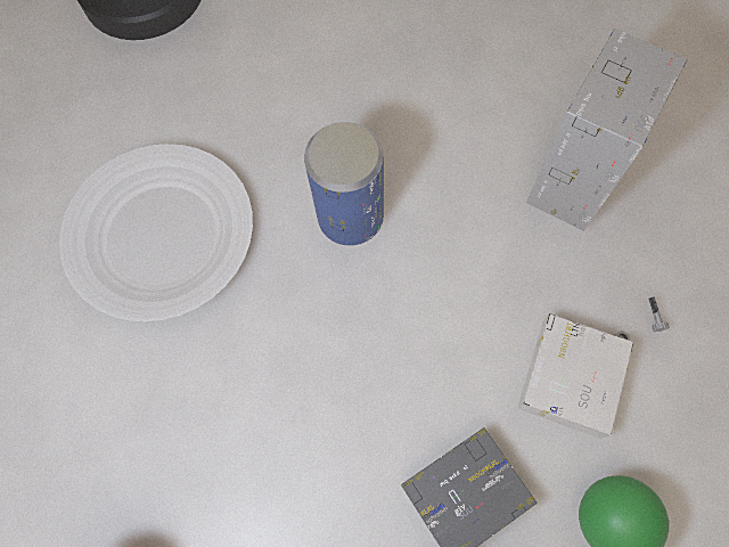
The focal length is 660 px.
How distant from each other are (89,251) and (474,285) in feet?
1.228

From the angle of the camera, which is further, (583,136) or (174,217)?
(174,217)

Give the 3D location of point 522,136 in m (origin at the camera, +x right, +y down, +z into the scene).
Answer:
(0.164, -0.143, 0.682)

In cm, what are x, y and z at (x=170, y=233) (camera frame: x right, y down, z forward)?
(-19.2, -4.0, 65.1)

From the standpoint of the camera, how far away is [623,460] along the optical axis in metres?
0.567

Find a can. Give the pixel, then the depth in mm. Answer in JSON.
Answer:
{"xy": [346, 181], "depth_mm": 532}

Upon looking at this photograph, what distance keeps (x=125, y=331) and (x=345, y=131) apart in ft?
0.924

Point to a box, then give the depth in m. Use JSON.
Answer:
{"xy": [605, 128], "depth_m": 0.502}

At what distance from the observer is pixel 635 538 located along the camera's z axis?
1.598 feet

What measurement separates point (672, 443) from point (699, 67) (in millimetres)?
403

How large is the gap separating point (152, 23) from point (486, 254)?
1.444ft

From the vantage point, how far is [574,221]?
0.636 metres

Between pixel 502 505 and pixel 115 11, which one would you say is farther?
pixel 115 11

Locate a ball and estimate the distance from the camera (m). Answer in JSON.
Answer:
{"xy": [623, 514], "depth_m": 0.492}

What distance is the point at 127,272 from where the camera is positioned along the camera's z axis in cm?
63.7

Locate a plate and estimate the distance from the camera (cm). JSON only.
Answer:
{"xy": [155, 233], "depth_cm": 65.1}

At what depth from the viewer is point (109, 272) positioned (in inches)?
24.98

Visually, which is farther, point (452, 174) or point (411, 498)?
point (452, 174)

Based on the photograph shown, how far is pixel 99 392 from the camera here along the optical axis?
60.2 cm

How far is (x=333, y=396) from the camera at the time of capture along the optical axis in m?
0.594

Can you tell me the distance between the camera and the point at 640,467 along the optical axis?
56.5 centimetres
